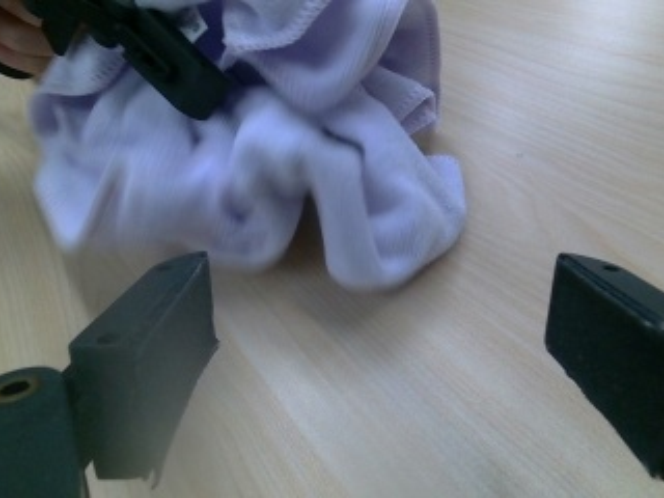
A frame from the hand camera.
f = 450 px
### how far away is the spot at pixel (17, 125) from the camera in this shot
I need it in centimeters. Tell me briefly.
Estimated at 37.4cm.

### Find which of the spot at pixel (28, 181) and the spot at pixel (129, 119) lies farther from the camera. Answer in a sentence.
The spot at pixel (28, 181) is farther.

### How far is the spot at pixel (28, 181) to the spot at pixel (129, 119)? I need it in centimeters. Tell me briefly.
roughly 17.8cm

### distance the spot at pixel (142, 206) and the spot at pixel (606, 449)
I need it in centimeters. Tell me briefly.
Straight line: 18.1cm.

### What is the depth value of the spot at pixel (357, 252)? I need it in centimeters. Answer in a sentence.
Its depth is about 17.3cm.

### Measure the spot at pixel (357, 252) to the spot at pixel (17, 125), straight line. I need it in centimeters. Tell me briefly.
Roughly 35.2cm.

